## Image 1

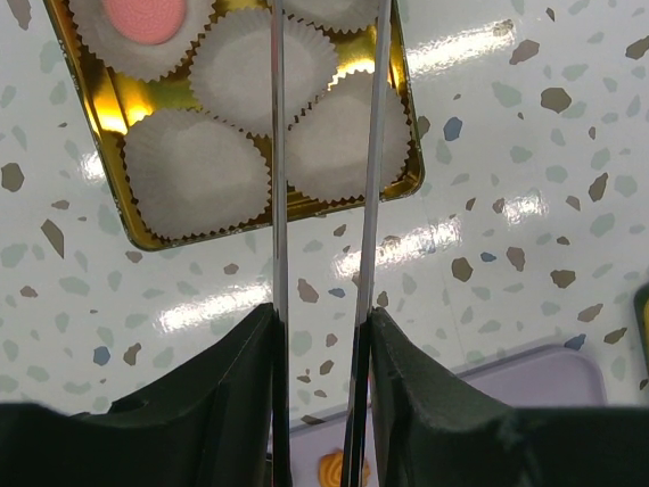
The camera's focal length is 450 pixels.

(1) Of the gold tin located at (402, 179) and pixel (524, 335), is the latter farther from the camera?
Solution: Yes.
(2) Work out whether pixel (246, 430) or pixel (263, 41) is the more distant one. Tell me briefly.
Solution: Seen from the camera, of pixel (246, 430) and pixel (263, 41) the further one is pixel (263, 41).
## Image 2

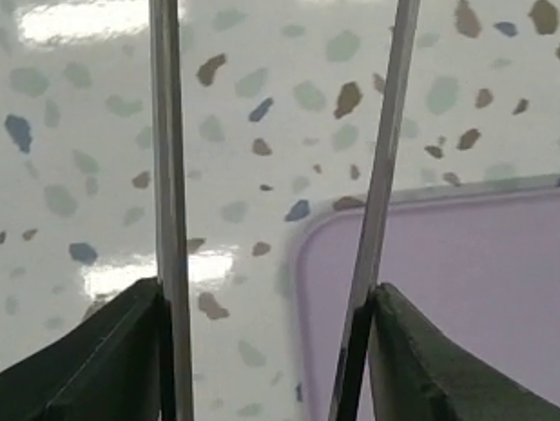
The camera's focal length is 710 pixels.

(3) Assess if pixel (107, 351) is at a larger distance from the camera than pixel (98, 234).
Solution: No.
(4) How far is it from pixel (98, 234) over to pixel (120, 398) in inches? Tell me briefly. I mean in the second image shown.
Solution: The direct distance between pixel (98, 234) and pixel (120, 398) works out to 11.5 inches.
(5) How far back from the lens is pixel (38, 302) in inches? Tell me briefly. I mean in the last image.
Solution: In camera coordinates, pixel (38, 302) has a depth of 15.8 inches.
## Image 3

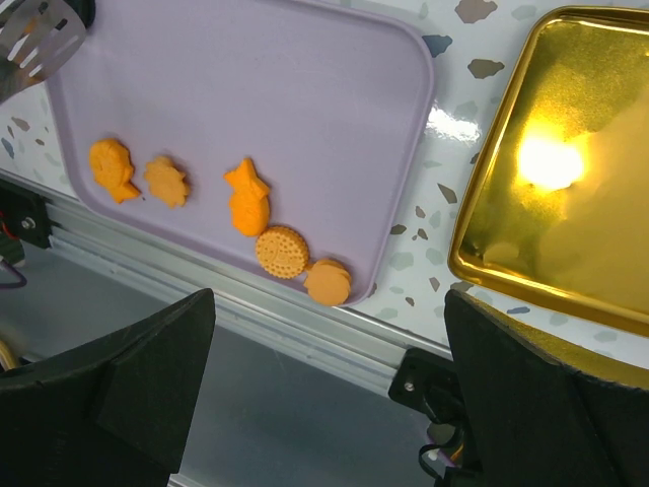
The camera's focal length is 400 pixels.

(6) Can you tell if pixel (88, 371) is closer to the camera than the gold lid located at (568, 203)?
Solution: Yes.
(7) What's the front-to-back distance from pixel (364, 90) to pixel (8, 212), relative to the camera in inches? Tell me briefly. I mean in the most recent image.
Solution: Measured from the camera, pixel (8, 212) sits behind pixel (364, 90) by 7.4 inches.
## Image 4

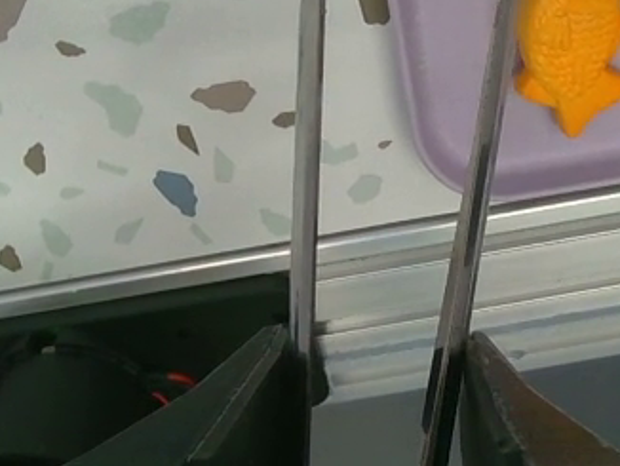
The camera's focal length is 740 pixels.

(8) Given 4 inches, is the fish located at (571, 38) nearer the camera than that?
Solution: No.
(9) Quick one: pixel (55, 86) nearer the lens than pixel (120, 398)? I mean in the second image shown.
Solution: No.
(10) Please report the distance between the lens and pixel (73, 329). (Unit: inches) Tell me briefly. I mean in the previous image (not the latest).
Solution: Looking through the camera, pixel (73, 329) is about 21.4 inches away.
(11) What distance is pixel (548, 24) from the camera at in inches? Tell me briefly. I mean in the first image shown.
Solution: In camera coordinates, pixel (548, 24) has a depth of 10.7 inches.
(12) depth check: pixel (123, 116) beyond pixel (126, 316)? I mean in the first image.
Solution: No.
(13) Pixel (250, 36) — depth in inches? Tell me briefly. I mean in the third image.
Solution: In camera coordinates, pixel (250, 36) has a depth of 10.3 inches.
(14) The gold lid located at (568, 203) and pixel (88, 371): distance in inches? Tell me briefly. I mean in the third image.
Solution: The distance of the gold lid located at (568, 203) from pixel (88, 371) is about 10.5 inches.
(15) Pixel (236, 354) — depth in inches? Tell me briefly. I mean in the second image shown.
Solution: Pixel (236, 354) appears at a camera distance of 15.9 inches.
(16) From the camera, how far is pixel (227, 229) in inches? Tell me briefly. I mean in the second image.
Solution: Pixel (227, 229) lies at roughly 15.3 inches from the camera.
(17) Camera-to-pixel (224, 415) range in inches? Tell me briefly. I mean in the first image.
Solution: The depth of pixel (224, 415) is 3.2 inches.
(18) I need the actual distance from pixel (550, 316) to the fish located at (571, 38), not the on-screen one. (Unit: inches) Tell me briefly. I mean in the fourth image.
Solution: The distance separating pixel (550, 316) and the fish located at (571, 38) is roughly 5.3 inches.
